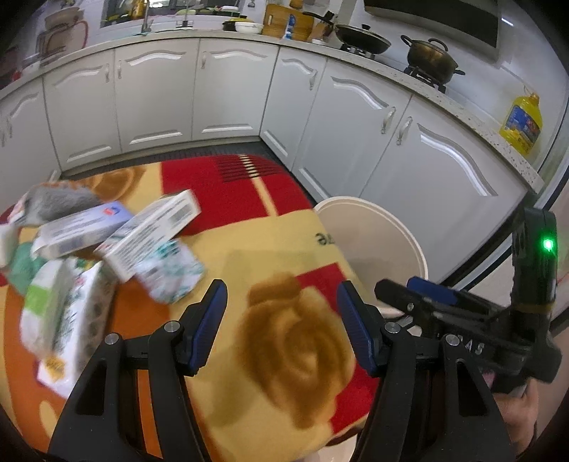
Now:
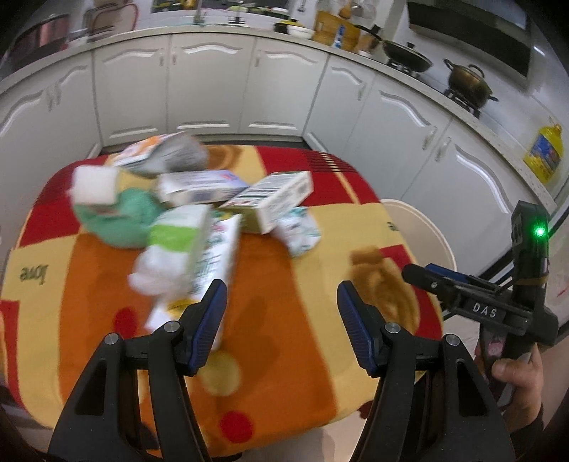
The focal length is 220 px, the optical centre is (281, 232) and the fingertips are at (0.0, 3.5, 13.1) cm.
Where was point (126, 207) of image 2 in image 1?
[17, 265]
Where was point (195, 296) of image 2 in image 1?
[62, 354]
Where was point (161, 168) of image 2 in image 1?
[39, 220]
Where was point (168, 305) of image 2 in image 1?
[45, 362]
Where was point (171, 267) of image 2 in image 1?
[32, 332]
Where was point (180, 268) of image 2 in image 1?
[37, 332]
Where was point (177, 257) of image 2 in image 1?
[36, 321]
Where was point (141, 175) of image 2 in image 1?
[33, 226]
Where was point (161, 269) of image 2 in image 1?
[26, 333]
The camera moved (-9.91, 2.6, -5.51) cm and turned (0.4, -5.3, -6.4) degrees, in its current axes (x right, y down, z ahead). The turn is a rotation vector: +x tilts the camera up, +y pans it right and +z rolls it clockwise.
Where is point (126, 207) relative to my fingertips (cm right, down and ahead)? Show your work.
In image 1: (17, 265)
Lens distortion: too large to triangulate
Depth by eye ≈ 15.6 cm
Right of the camera ≈ -13.6 cm
Down from the camera ≈ -2.2 cm
Offset = (right, down, depth) - fingertips = (-13.6, -2.2, 15.6) - (0.0, 3.5, 13.1) = (-13.6, -5.7, 2.5) cm
Would the fingertips close on that exact spot? no
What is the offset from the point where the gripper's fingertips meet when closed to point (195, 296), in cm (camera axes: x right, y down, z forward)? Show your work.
In image 1: (62, 354)
Lens distortion: too large to triangulate
Depth by eye ≈ 14.2 cm
Right of the camera ≈ -6.0 cm
Down from the camera ≈ 4.5 cm
Offset = (right, down, depth) - fingertips = (-6.0, 4.5, 14.2) - (0.0, 3.5, 13.1) = (-6.0, 1.0, 1.1) cm
Would the fingertips close on that exact spot? no
